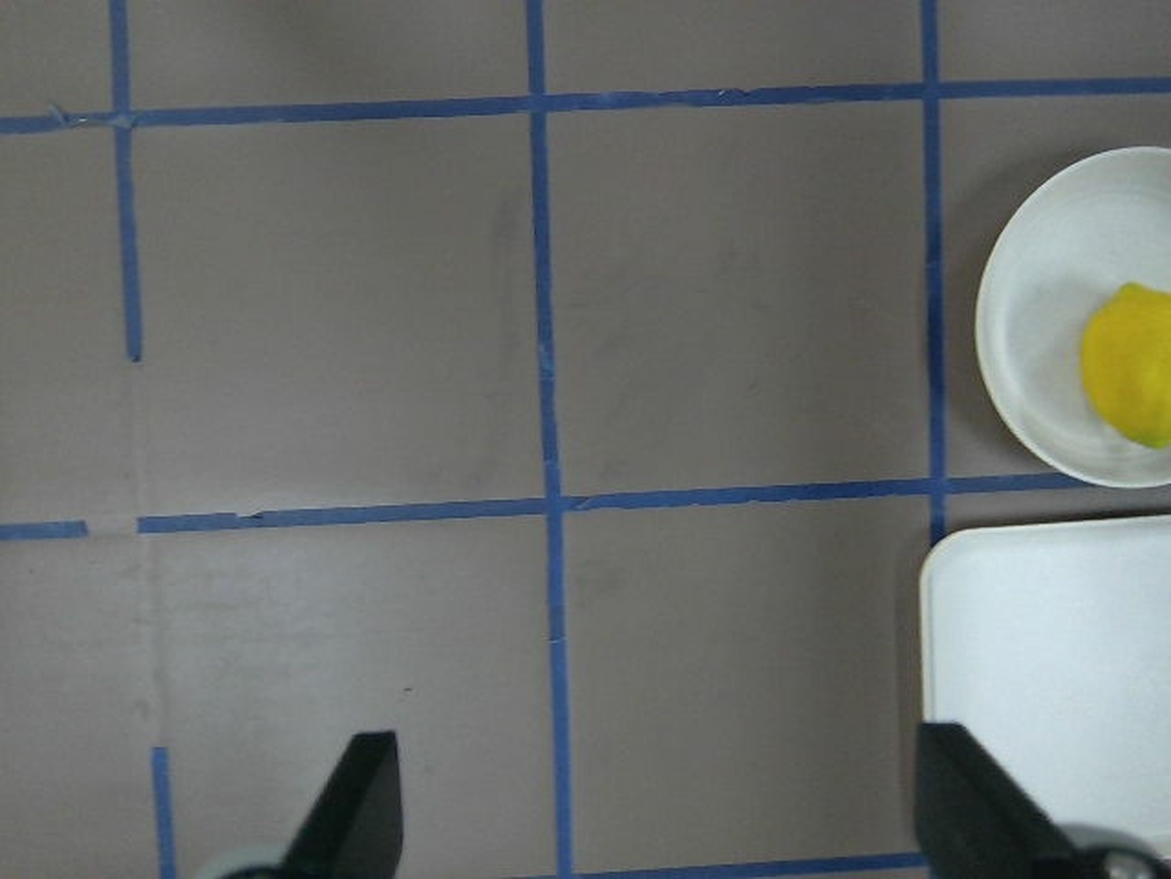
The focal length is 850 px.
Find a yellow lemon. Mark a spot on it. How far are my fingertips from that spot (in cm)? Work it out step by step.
Where the fingertips would meet: pixel (651, 746), depth ≈ 16.0 cm
Yellow lemon: pixel (1129, 365), depth ≈ 47.5 cm
Ahead = object depth − fingertip depth = 47.5 − 16.0 = 31.5 cm
Right of the fingertips ≈ 29.1 cm
Down from the fingertips ≈ -9.9 cm
Total distance = √(ahead² + right² + down²) = √(31.5² + 29.1² + (-9.9)²) = 44.0 cm
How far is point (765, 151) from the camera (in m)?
0.51
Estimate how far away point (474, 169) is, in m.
0.51
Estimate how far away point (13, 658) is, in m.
0.52
